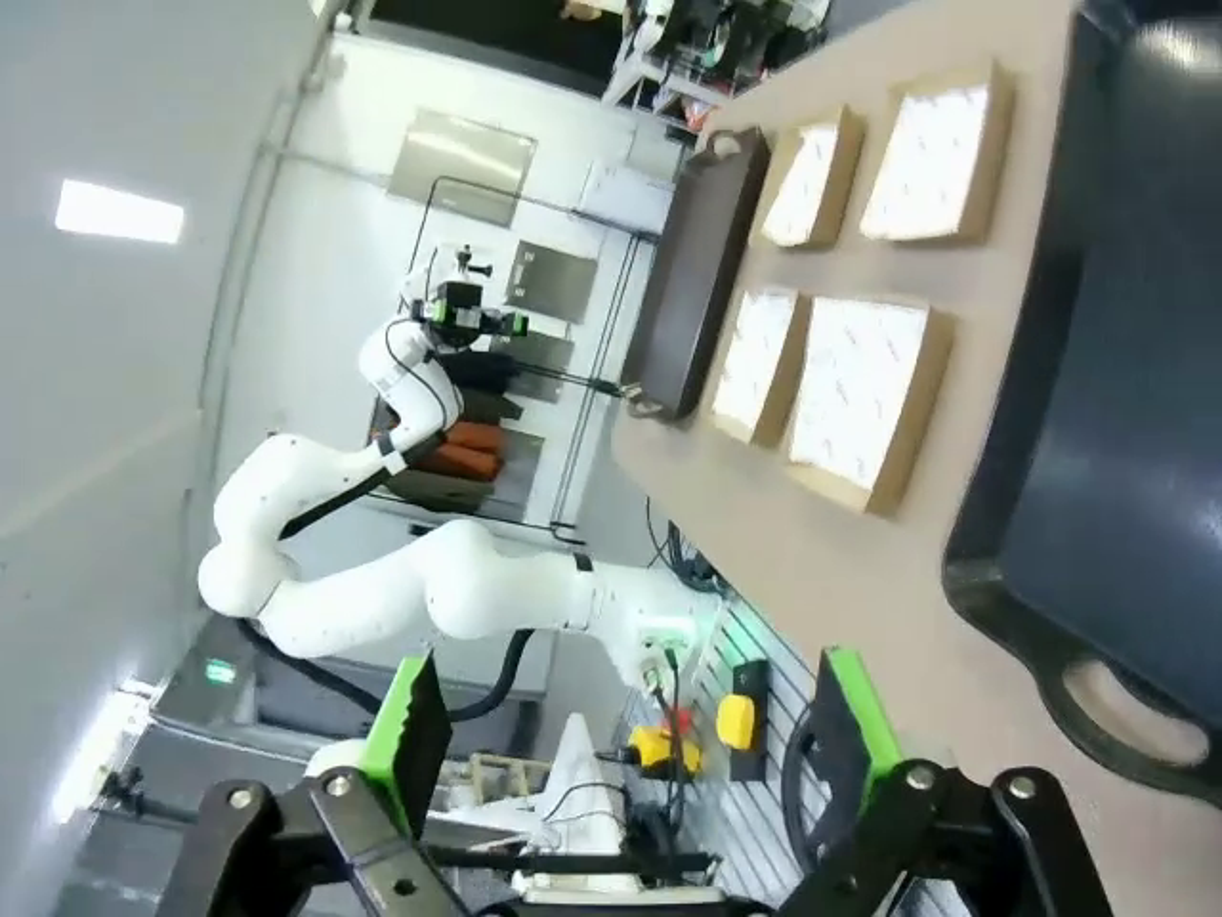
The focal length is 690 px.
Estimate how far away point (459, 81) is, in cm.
402.1
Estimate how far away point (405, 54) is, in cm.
390.2
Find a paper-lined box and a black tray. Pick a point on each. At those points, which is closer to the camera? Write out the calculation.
Paper-lined box: at (760, 367), depth ≈ 63.9 cm
Black tray: at (1083, 553), depth ≈ 27.8 cm
Comparison: 27.8 < 63.9
Answer: black tray
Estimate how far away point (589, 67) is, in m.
4.190
